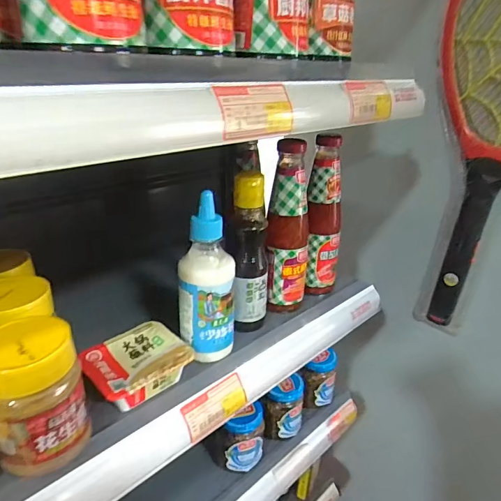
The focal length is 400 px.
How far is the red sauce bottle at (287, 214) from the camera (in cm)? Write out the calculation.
Edges: (287, 138), (287, 310)
Physical size: about 20.8 cm
Size in pixels = 310 - 138 = 172 px
Depth = focal length * physical size / size in pixels = 400 * 20.8 / 172 = 48.4 cm
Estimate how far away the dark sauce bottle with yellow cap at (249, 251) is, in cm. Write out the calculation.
Edges: (250, 172), (249, 331)
Physical size: about 18.0 cm
Size in pixels = sqrt((250 - 249)^2 + (331 - 172)^2) = 159 px
Depth = focal length * physical size / size in pixels = 400 * 18.0 / 159 = 45.3 cm
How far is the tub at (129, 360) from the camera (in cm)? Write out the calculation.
Edges: (96, 389), (181, 339)
Physical size: about 9.6 cm
Size in pixels = sqrt((181 - 96)^2 + (389 - 339)^2) = 99 px
Depth = focal length * physical size / size in pixels = 400 * 9.6 / 99 = 38.8 cm
